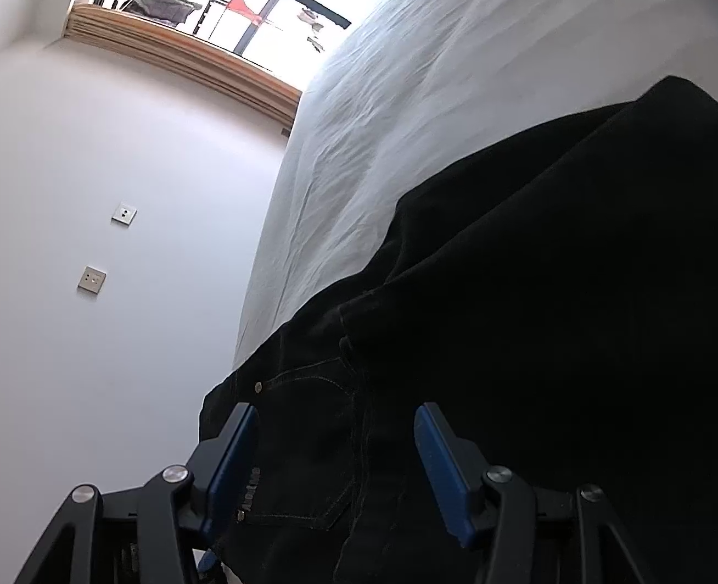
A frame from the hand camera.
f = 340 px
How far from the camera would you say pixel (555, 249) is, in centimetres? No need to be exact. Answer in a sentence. Pixel (555, 249) appears at a camera distance of 13 centimetres.
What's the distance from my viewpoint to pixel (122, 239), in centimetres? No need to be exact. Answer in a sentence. From the viewpoint of this photo, pixel (122, 239) is 113 centimetres away.
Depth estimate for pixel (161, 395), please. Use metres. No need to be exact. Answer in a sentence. In this image, the depth of pixel (161, 395) is roughly 1.04 metres.
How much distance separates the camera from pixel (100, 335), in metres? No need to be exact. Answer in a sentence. In this image, the depth of pixel (100, 335) is roughly 0.96 metres.
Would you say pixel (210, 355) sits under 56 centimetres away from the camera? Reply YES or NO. NO
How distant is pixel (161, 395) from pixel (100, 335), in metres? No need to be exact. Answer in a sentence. From pixel (100, 335) to pixel (161, 395) it is 0.32 metres.
